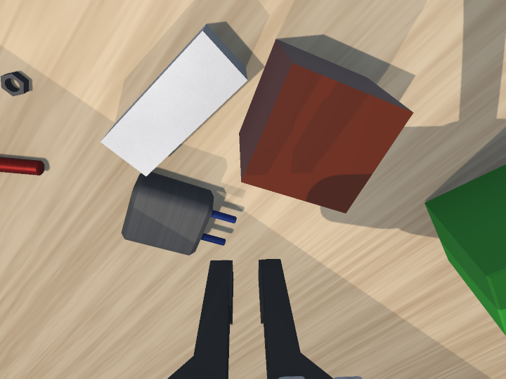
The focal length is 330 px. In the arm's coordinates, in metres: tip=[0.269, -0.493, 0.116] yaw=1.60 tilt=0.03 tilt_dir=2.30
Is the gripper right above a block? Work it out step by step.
Block: pixel (316, 129)
Where the gripper would land: (240, 165)
Error right in the picture ≈ 0.029 m
Error up in the picture ≈ 0.043 m
Picture right, in the arm's axes = (cos(yaw), sin(yaw)) = (cos(1.60), sin(1.60)) = (-0.029, 1.000)
Picture up, in the arm's axes = (-sin(yaw), cos(yaw)) = (-1.000, -0.029)
Move = error right × picture right + error up × picture up = 0.029 × (-0.029, 1.000) + 0.043 × (-1.000, -0.029) = (-0.044, 0.028) m
Goal = tip + move = (0.269, -0.493) + (-0.044, 0.028) = (0.225, -0.465) m
Distance to move = √((-0.044)² + 0.028²) = 0.052 m
Lined up (within 0.02 m)? 0.052 ≥ 0.02, so no
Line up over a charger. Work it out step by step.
Charger: pixel (170, 214)
Where the gripper would land: (240, 165)
Error right in the picture ≈ -0.038 m
Error up in the picture ≈ -0.016 m
Picture right, in the arm's axes = (cos(yaw), sin(yaw)) = (cos(1.60), sin(1.60)) = (-0.029, 1.000)
Picture up, in the arm's axes = (-sin(yaw), cos(yaw)) = (-1.000, -0.029)
Move = error right × picture right + error up × picture up = -0.038 × (-0.029, 1.000) + (-0.016) × (-1.000, -0.029) = (0.017, -0.038) m
Goal = tip + move = (0.269, -0.493) + (0.017, -0.038) = (0.286, -0.531) m
Distance to move = √(0.017² + (-0.038)²) = 0.042 m
Lined up before moving (within 0.02 m)? 0.042 ≥ 0.02, so no
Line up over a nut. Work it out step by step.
Nut: pixel (10, 87)
Where the gripper would land: (240, 165)
Error right in the picture ≈ -0.109 m
Error up in the picture ≈ 0.048 m
Picture right, in the arm's axes = (cos(yaw), sin(yaw)) = (cos(1.60), sin(1.60)) = (-0.029, 1.000)
Picture up, in the arm's axes = (-sin(yaw), cos(yaw)) = (-1.000, -0.029)
Move = error right × picture right + error up × picture up = -0.109 × (-0.029, 1.000) + 0.048 × (-1.000, -0.029) = (-0.045, -0.110) m
Goal = tip + move = (0.269, -0.493) + (-0.045, -0.110) = (0.224, -0.603) m
Distance to move = √((-0.045)² + (-0.110)²) = 0.119 m
Lined up before moving (within 0.02 m)? 0.119 ≥ 0.02, so no
